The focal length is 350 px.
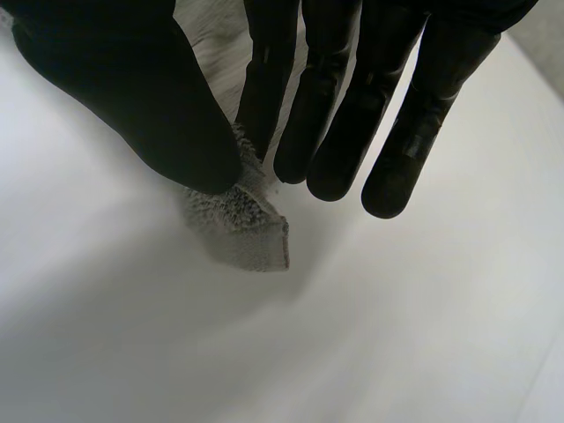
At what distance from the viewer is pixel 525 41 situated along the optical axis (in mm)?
549

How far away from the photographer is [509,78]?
0.497 metres

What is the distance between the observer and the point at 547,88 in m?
0.540

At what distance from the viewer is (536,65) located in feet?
1.802

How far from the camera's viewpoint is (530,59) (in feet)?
1.809

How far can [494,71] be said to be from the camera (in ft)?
1.600

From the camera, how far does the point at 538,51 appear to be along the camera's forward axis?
1.778 ft
